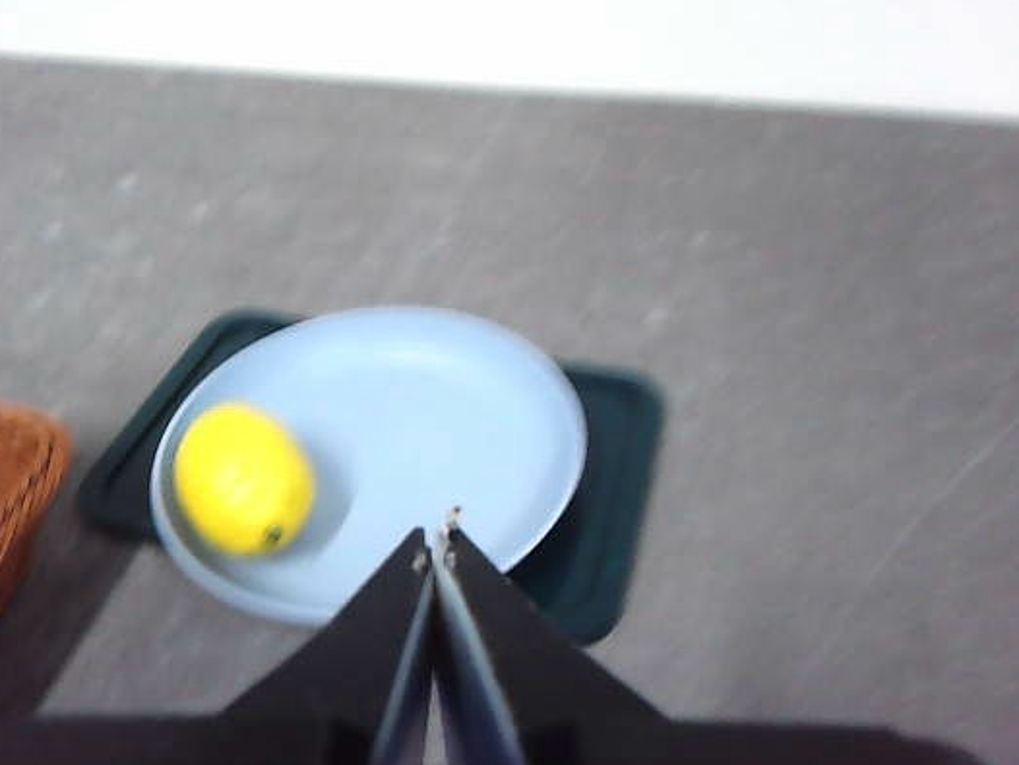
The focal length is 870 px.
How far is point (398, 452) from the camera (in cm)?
43.1
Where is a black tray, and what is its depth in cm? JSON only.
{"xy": [578, 570], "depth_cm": 37.8}
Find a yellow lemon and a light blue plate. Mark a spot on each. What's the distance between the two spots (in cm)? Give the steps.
Yellow lemon: at (247, 487), depth: about 36.0 cm
Light blue plate: at (423, 413), depth: about 44.8 cm
Offset across the image: about 7.6 cm
Depth offset = 44.8 - 36.0 = 8.8 cm
Distance = sqrt(offset across the image^2 + depth offset^2) = sqrt(7.6^2 + 8.8^2) = 11.6 cm
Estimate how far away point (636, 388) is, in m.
0.457
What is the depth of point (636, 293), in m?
0.530
